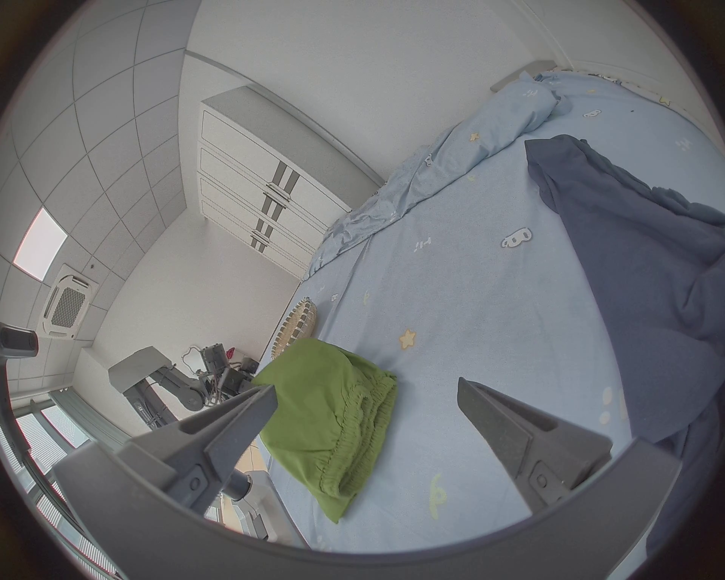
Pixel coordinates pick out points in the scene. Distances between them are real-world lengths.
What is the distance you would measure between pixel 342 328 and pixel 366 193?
136.1 centimetres

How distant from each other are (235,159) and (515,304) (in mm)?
1944

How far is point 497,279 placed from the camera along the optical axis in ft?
0.810

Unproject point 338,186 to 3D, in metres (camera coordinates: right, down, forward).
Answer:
(-0.182, -0.797, 1.382)

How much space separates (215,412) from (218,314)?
12.447ft

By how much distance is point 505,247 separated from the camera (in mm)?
260

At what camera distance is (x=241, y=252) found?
3159 mm

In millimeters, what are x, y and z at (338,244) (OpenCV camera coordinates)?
(-122, -242, 1000)

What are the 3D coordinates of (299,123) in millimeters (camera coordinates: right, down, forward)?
(-529, -1410, 1297)

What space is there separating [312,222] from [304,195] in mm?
277

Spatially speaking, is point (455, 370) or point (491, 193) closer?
point (455, 370)

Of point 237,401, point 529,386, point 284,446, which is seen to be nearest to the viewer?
point 237,401

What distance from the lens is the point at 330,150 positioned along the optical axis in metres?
1.426

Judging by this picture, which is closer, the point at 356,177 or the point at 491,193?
the point at 491,193

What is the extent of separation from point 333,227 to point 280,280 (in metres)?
2.449

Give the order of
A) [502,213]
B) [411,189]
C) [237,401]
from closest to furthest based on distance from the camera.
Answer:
1. [237,401]
2. [502,213]
3. [411,189]

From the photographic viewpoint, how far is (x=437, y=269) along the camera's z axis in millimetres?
366

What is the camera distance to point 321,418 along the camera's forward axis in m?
0.256

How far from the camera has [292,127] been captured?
49.17 inches

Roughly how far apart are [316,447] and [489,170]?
2.164 feet

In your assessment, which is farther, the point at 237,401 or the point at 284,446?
the point at 284,446

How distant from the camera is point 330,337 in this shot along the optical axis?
0.567 metres

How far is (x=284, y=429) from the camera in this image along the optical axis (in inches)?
9.68
